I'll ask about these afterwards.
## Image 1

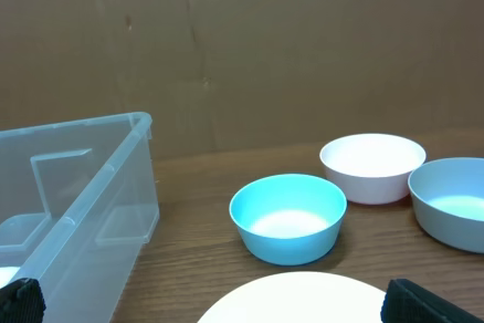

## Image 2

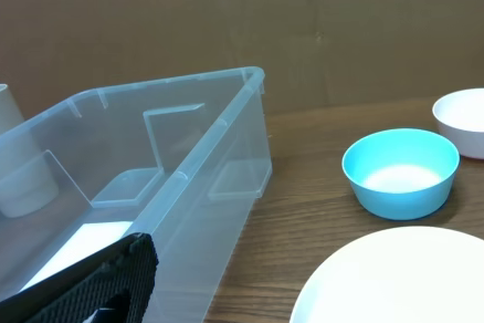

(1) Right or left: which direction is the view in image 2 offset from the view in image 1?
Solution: left
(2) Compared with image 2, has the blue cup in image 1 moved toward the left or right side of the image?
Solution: left
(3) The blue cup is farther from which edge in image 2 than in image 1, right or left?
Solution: left
